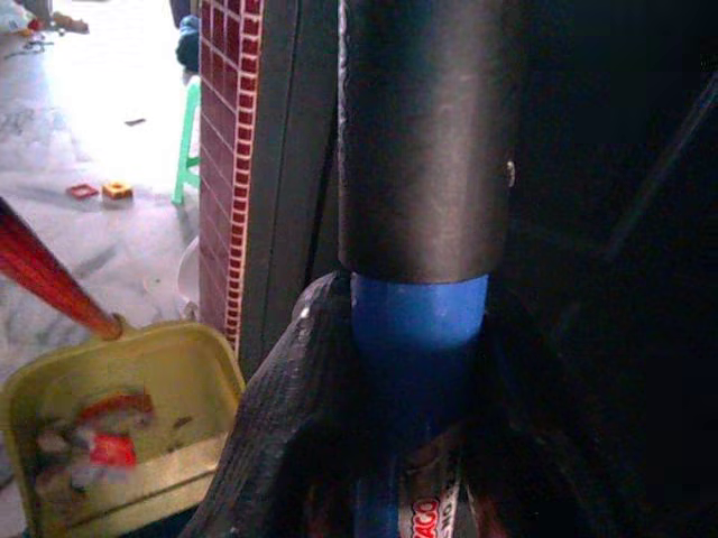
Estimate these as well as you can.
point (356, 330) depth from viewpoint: 69 mm
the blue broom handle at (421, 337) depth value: 64 mm
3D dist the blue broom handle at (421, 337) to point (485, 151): 26 mm
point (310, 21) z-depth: 485 mm
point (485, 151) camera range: 59 mm
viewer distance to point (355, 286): 67 mm
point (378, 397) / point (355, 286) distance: 18 mm
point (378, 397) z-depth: 70 mm
